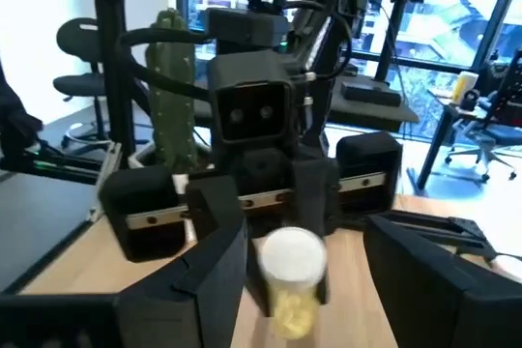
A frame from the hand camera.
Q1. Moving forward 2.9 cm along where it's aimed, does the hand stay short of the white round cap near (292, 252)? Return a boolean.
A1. False

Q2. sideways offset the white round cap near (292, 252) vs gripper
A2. Probably 0.6 cm left.

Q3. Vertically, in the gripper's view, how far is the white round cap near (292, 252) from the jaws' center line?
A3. 1.9 cm down relative to the gripper axis.

